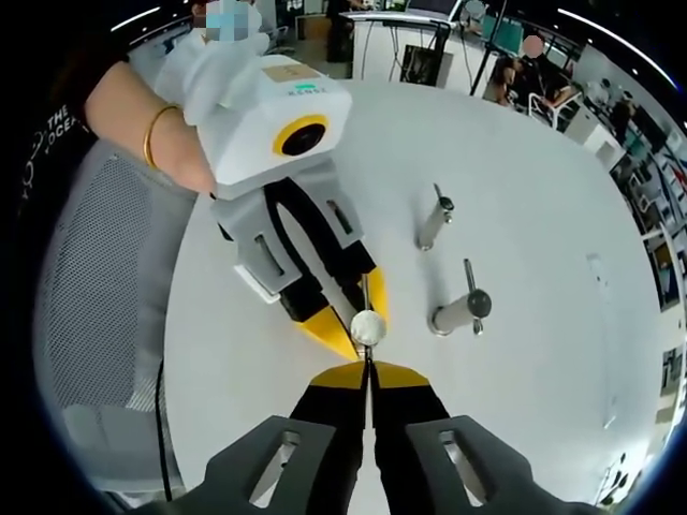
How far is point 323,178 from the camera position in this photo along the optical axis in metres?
0.142

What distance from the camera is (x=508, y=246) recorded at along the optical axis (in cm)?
21.7

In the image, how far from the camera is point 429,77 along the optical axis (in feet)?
1.924

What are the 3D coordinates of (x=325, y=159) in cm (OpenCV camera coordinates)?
(-2.0, -6.5, 13.3)

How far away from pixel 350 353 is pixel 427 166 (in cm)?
23.6

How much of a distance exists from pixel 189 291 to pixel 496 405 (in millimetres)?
315

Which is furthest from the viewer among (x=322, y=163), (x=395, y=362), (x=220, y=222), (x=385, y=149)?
(x=385, y=149)

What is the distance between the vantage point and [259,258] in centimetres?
11.5

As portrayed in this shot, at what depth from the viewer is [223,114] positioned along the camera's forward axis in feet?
0.218

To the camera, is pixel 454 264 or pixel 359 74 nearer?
pixel 454 264

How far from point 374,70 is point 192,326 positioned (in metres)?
2.010

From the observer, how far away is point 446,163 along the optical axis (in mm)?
265

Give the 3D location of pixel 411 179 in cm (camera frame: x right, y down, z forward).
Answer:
(6.4, -9.5, 24.7)

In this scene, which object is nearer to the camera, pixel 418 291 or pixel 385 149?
pixel 418 291

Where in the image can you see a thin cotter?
(367,355)

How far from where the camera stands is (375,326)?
0.120 meters

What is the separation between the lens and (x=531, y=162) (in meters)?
0.297

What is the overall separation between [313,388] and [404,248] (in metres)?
0.159
